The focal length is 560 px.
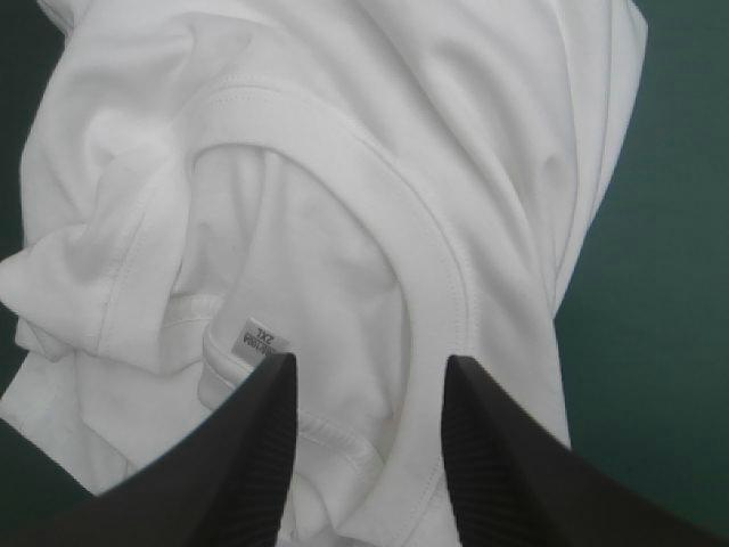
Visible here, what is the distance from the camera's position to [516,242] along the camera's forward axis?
17.7 cm

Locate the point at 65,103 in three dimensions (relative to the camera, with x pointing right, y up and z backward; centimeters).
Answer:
(-10.2, 4.9, -19.5)

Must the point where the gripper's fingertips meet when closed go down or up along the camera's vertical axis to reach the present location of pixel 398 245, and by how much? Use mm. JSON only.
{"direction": "up", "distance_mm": 33}

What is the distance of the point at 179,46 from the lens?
7.70 inches

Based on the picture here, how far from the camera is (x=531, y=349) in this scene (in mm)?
181

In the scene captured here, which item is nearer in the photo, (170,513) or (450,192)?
(170,513)

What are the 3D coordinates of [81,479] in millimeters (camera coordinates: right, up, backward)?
(-123, -102, -249)

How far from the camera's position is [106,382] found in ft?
0.760

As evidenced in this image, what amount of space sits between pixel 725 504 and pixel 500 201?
14.2cm

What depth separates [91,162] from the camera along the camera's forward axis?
20.1cm

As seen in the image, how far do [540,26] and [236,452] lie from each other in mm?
151

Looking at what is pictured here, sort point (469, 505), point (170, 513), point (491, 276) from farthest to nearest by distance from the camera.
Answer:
1. point (491, 276)
2. point (469, 505)
3. point (170, 513)

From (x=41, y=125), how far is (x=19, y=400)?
5.08 inches

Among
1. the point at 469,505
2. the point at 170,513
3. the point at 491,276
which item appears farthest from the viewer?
the point at 491,276

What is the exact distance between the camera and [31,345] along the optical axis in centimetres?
23.8

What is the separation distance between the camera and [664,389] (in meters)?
0.206

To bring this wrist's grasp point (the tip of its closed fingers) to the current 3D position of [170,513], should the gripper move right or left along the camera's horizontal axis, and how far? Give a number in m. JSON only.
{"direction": "left", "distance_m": 0.023}

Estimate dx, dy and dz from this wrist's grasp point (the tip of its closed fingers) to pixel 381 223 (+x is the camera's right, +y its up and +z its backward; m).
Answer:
(0.004, 0.040, -0.061)

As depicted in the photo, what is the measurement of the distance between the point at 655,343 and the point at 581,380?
0.029 meters

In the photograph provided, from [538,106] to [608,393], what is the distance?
112 millimetres

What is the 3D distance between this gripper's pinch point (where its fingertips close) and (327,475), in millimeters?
104

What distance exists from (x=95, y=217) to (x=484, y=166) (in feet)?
0.433

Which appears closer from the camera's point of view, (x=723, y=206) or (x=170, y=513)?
(x=170, y=513)

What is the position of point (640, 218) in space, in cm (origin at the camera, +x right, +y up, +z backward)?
(10.0, 1.0, -20.4)

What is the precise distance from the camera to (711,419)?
0.667 ft

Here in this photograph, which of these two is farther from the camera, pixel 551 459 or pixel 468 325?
pixel 468 325

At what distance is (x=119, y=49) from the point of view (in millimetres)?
194
